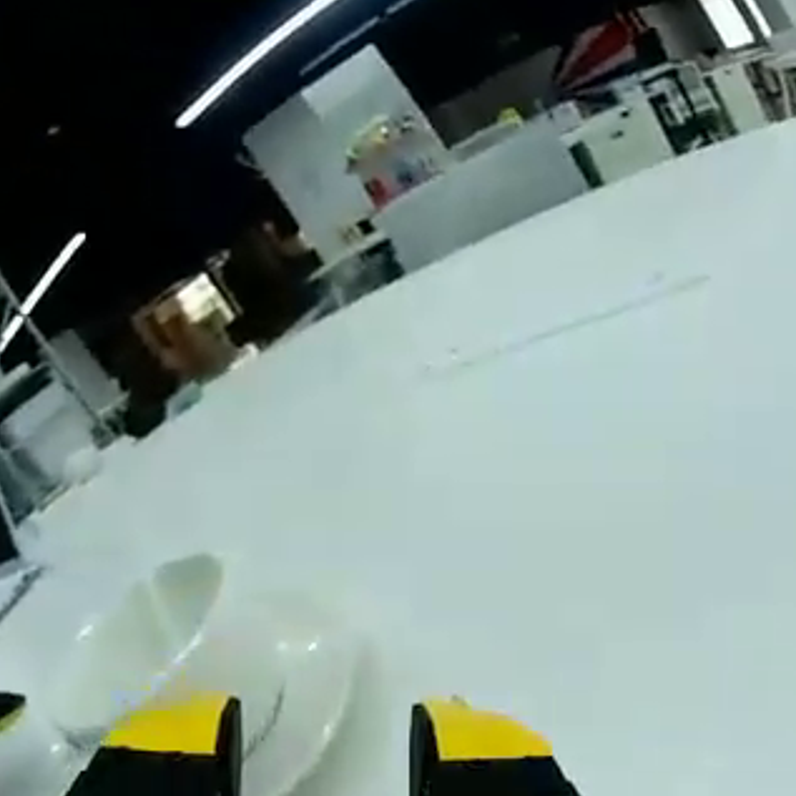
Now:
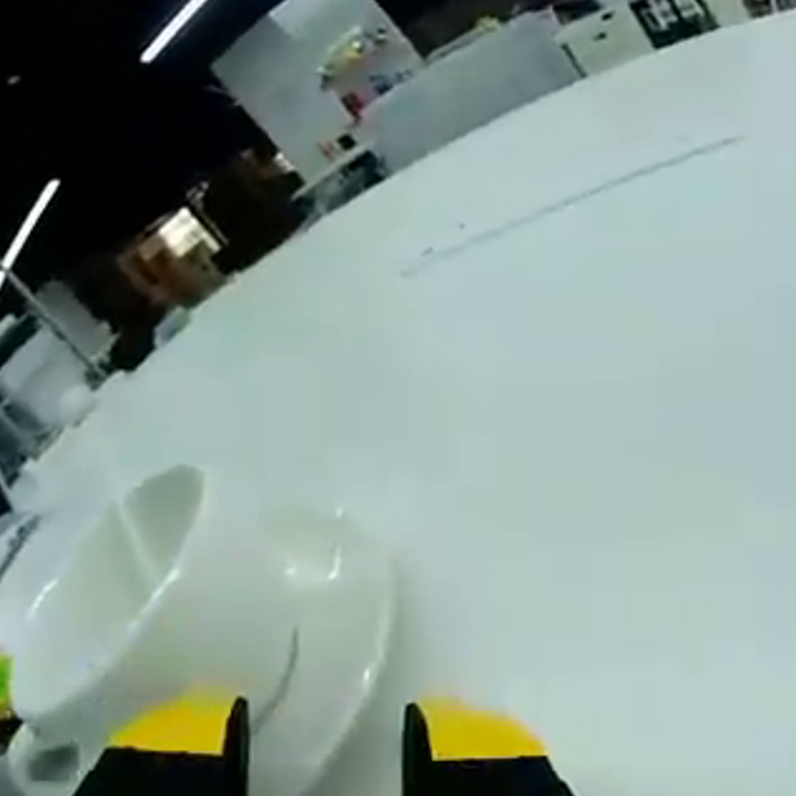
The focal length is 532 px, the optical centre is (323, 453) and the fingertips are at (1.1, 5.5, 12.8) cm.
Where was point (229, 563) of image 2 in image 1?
[232, 633]
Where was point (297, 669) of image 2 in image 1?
[281, 712]
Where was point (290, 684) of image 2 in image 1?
[275, 722]
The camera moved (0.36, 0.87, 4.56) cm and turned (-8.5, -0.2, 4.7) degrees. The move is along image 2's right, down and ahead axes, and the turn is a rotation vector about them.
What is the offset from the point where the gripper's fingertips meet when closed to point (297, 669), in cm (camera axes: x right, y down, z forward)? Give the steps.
Match in image 1: (281, 712)
Lens distortion: too large to triangulate
Estimated depth ~ 13.9 cm
Right of the camera ~ -0.7 cm
Down from the camera ~ 6.0 cm
From the fingertips = (right, down, depth) - fingertips = (-0.7, 6.0, 13.9) - (1.1, 5.5, 12.8) = (-1.8, 0.5, 1.1) cm
Is that point where the fingertips would close? maybe
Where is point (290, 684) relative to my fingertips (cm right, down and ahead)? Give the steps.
Match in image 1: (275, 722)
Lens distortion: too large to triangulate
Estimated depth ~ 13.6 cm
Right of the camera ~ -0.9 cm
Down from the camera ~ 6.3 cm
From the fingertips = (right, down, depth) - fingertips = (-0.9, 6.3, 13.6) - (1.1, 5.5, 12.8) = (-2.0, 0.8, 0.8) cm
Is that point where the fingertips would close? maybe
